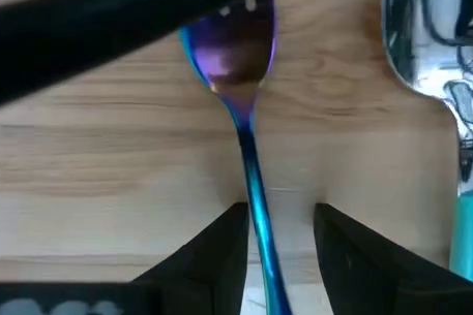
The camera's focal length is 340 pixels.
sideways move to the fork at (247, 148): Left: 1.1 centimetres
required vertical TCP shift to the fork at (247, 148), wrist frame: Up: 2.6 centimetres
